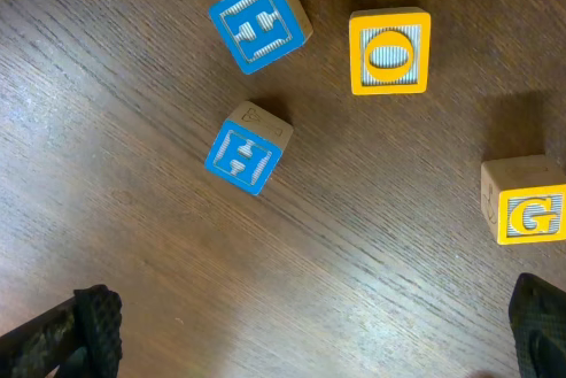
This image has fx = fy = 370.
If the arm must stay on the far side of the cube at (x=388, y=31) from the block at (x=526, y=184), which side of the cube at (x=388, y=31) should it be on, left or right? left
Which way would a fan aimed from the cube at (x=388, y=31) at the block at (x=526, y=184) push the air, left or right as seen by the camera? right
